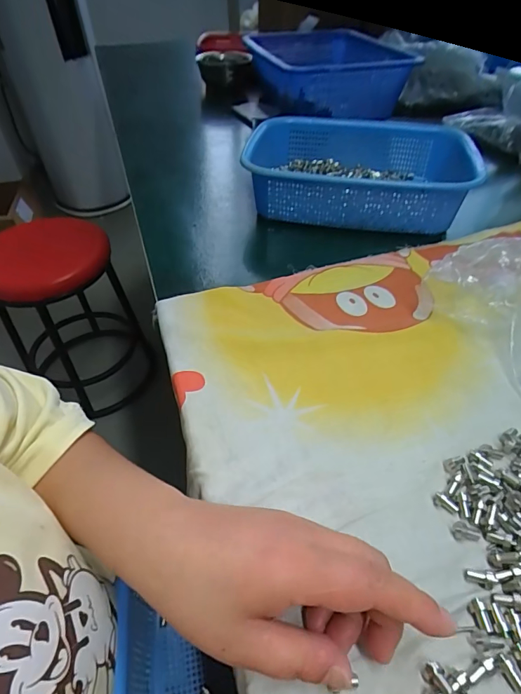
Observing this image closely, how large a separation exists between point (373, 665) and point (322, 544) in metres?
0.077

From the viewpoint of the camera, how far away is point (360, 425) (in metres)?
0.304

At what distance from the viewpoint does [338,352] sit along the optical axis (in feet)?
1.168

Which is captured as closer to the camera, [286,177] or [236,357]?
[236,357]

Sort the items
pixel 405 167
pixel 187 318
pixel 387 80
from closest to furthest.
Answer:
pixel 187 318, pixel 405 167, pixel 387 80

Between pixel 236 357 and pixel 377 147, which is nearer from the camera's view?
pixel 236 357

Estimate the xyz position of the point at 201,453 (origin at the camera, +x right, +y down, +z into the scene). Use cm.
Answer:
(-4.3, 7.7, 29.1)

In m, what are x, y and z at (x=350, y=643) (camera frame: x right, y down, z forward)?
(0.045, 0.149, 0.203)

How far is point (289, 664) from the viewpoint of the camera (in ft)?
0.591

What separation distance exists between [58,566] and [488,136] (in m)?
0.769

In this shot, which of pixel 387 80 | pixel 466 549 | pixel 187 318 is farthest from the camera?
pixel 387 80

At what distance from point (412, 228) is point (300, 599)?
43.1 centimetres

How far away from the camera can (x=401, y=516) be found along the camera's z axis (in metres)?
0.257

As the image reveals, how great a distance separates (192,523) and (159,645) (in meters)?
0.203

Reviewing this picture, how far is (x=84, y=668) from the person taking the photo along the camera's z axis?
195 millimetres

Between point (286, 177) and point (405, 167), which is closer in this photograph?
point (286, 177)

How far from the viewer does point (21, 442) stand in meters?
0.262

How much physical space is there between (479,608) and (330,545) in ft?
0.330

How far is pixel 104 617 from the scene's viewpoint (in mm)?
225

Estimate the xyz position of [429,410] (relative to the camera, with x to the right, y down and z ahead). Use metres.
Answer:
(0.131, 0.049, 0.314)

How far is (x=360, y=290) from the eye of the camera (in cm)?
41.7

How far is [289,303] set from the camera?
41.3cm

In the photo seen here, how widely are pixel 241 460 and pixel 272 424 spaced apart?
39mm
